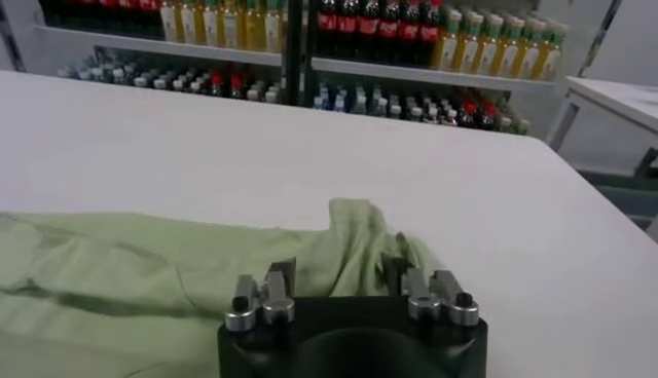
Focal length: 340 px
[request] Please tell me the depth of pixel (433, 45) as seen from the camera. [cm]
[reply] 119.6
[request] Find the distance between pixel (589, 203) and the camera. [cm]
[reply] 40.6
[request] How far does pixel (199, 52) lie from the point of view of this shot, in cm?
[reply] 118.9
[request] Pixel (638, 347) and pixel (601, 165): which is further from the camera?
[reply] pixel (601, 165)
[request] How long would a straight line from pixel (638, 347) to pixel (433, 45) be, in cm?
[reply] 114.9
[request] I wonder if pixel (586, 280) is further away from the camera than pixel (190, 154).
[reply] no
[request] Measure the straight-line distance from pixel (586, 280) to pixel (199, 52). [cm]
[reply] 126.7
